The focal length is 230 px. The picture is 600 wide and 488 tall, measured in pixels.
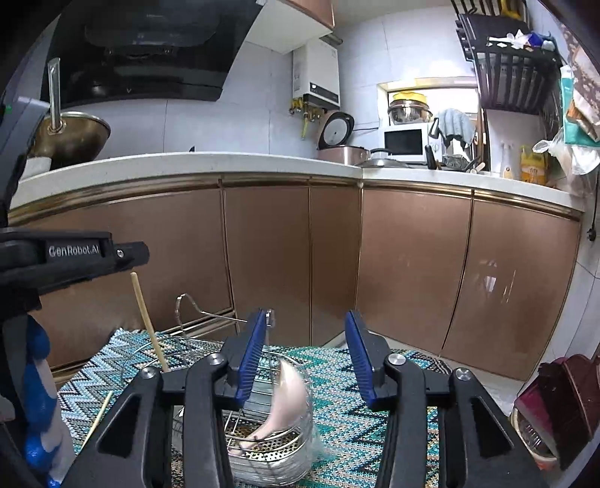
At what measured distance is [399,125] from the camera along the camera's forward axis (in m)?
1.174

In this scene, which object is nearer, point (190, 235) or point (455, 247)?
point (190, 235)

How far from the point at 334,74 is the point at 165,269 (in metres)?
1.574

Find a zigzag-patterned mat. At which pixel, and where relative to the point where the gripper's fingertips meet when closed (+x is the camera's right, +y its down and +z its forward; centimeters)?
(337,391), offset (4.2, 14.1, 13.6)

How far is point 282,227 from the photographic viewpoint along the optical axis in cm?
64.1

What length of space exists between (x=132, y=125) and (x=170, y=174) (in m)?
0.657

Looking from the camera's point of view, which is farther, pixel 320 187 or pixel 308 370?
pixel 320 187

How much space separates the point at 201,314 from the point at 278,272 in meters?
0.249

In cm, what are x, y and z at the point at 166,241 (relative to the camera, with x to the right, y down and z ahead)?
(-28.4, -2.9, 41.4)

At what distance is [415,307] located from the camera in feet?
2.726

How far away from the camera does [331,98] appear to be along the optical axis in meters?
1.249

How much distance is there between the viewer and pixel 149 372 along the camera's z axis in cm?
6.4

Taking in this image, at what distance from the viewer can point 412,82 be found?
1079 mm

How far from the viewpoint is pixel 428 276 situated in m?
0.775

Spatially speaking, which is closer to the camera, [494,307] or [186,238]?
[186,238]

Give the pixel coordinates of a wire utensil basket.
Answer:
(270, 447)

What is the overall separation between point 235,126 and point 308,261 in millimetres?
814

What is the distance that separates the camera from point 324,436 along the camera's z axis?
0.198m

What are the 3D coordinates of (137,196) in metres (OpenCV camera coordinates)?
(-0.321, -0.114, 0.348)
